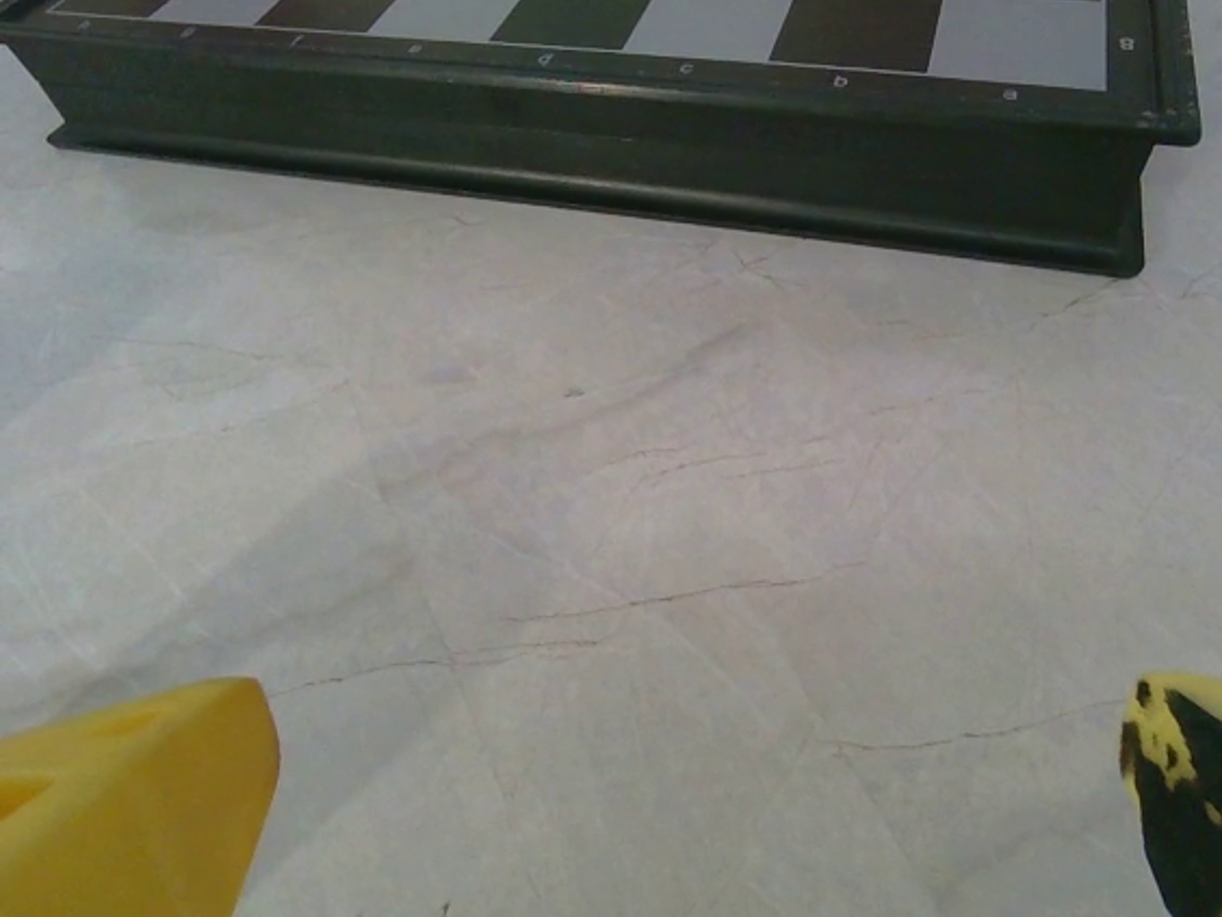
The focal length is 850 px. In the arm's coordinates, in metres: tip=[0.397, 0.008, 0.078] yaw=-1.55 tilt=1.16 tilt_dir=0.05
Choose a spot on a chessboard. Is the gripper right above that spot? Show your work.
Chessboard: at (869, 27)
Spot straight below the gripper: (725, 859)
Error right in the picture ≈ 0.047 m
Error up in the picture ≈ 0.184 m
Picture right, in the arm's axes = (cos(yaw), sin(yaw)) = (cos(-1.55), sin(-1.55)) = (0.021, -1.000)
Picture up, in the arm's axes = (-sin(yaw), cos(yaw)) = (1.000, 0.021)
Move = error right · picture right + error up · picture up = 0.047 · (0.021, -1.000) + 0.184 · (1.000, 0.021) = (0.185, -0.043) m
New position = tip + move = (0.397, 0.008) + (0.185, -0.043) = (0.582, -0.035) m
Distance to move = √(0.185² + (-0.043)²) = 0.190 m
Lined up (within 0.02 m)? 0.190 ≥ 0.02, so no
